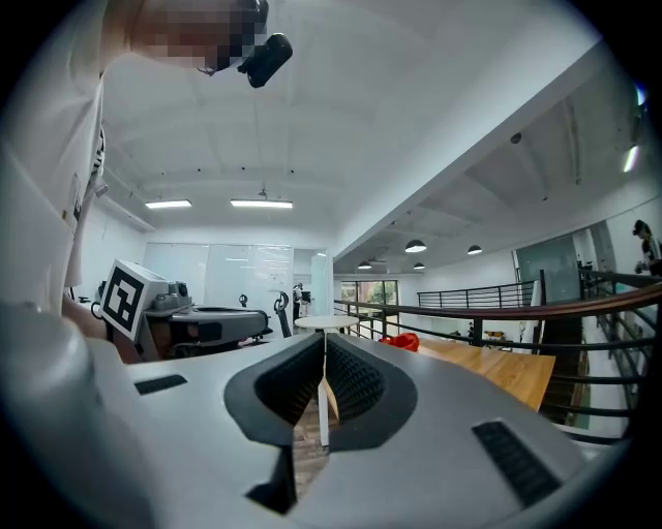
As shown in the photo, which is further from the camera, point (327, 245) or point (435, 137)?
point (327, 245)

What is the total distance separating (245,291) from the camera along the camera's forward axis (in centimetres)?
340.3

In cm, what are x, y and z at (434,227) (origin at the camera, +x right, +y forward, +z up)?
(402.2, 512.9, 116.3)

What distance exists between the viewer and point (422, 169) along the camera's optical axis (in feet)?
4.158

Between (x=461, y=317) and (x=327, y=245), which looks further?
(x=327, y=245)

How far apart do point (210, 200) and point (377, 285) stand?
7.512 meters

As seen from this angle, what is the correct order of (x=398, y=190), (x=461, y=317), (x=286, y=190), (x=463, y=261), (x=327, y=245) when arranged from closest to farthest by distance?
(x=461, y=317) < (x=398, y=190) < (x=286, y=190) < (x=327, y=245) < (x=463, y=261)

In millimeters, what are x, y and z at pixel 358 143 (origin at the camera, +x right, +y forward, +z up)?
(535, 2343, 2036)

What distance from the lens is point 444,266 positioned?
6.277 m

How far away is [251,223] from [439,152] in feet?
13.053

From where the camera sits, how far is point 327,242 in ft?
13.563

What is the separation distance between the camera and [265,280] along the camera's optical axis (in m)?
3.570

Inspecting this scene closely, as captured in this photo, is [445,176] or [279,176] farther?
[279,176]

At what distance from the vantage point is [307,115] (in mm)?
1847

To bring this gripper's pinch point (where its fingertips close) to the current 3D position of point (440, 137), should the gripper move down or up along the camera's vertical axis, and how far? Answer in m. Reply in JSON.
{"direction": "up", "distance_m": 1.133}

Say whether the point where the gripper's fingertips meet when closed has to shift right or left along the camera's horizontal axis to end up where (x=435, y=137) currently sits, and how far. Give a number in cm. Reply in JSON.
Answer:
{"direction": "right", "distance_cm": 99.7}

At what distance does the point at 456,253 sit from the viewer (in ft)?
18.022

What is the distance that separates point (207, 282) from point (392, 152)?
448.4 cm

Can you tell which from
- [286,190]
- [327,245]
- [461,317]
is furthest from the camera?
[327,245]

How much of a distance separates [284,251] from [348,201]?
76.50 inches

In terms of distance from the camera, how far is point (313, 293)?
4587 millimetres

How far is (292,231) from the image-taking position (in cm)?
395.1

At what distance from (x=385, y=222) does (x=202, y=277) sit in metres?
4.148

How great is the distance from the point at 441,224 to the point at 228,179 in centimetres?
664.7

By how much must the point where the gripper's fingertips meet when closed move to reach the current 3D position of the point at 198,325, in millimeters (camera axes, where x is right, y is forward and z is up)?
(-130, 22, -18)

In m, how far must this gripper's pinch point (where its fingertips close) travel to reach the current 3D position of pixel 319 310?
4.418

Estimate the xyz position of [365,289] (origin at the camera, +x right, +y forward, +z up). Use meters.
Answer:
(1.826, 7.350, -1.515)
